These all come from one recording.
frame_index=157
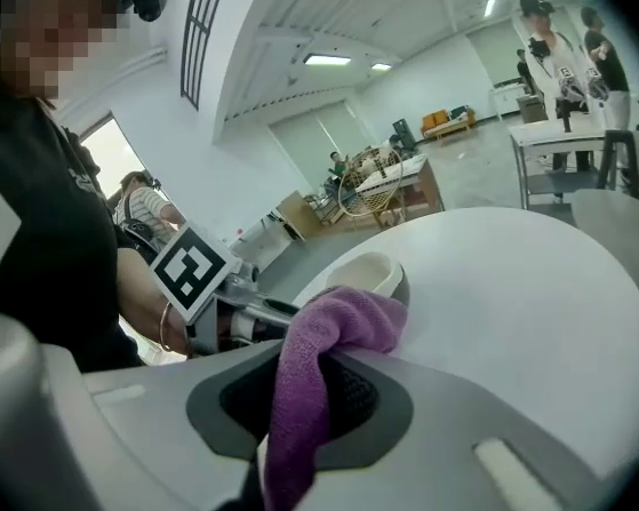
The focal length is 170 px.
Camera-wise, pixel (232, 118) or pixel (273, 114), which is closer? Pixel (232, 118)
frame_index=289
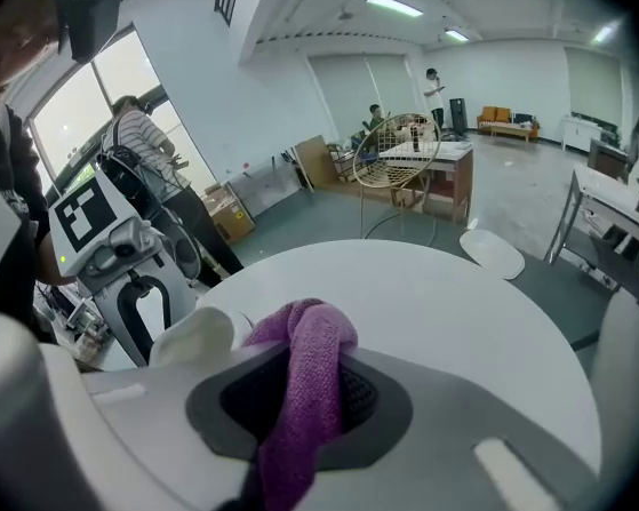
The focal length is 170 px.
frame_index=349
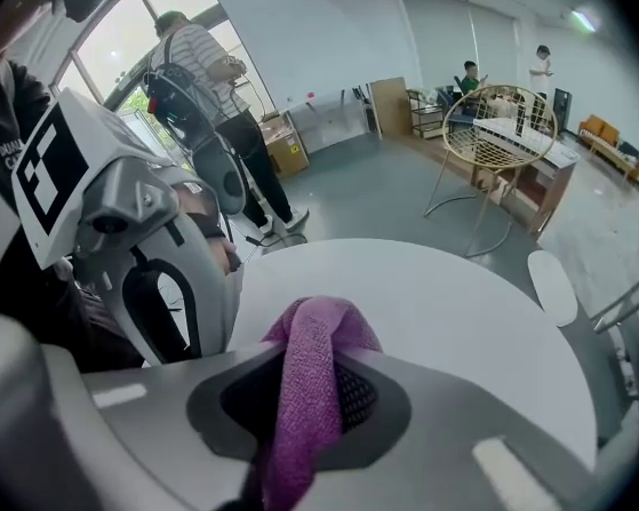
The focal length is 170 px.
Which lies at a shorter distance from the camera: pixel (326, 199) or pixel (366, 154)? Pixel (326, 199)
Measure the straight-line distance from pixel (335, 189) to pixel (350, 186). 0.14 meters
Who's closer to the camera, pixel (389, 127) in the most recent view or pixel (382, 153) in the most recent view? Pixel (382, 153) in the most recent view
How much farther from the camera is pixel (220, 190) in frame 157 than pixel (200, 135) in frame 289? 0.67 meters
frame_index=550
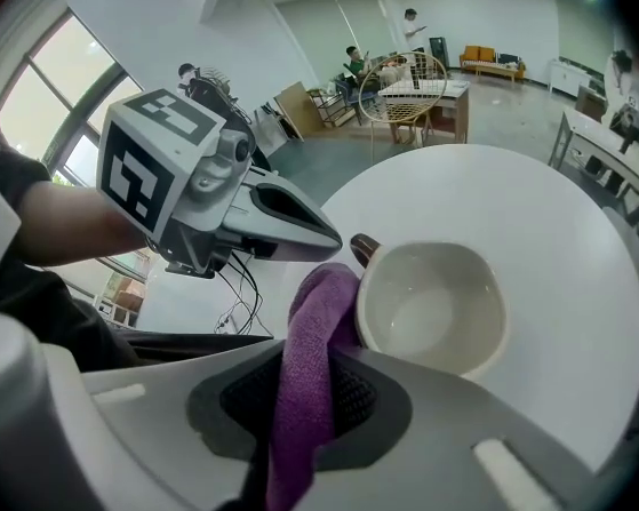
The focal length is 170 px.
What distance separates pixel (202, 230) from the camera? 0.09 meters
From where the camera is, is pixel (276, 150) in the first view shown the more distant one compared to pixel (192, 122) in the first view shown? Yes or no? Yes
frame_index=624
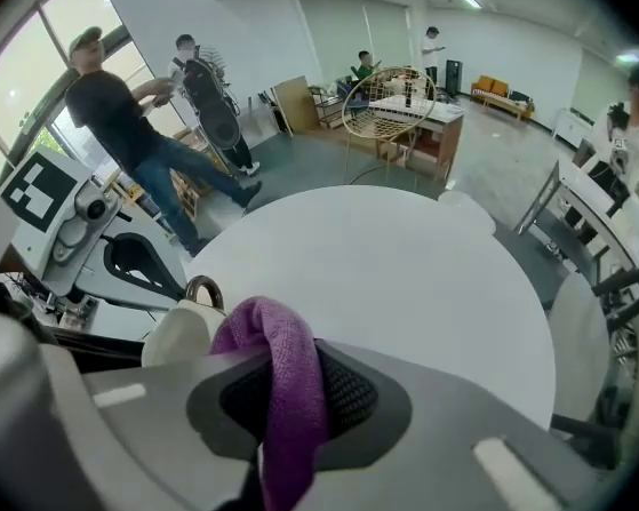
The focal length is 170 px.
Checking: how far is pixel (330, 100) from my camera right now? 2.34 meters
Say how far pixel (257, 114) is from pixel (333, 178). 1.83 meters
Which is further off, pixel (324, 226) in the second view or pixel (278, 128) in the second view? Pixel (278, 128) in the second view
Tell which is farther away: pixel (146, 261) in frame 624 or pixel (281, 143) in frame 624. Pixel (281, 143) in frame 624
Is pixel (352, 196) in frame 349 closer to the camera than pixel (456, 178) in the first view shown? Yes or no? Yes
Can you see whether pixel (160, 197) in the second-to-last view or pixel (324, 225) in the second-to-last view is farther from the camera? Pixel (324, 225) in the second-to-last view
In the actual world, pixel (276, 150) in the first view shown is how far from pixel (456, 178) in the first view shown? 3.26 meters
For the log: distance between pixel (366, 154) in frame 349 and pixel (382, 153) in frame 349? 0.18 meters
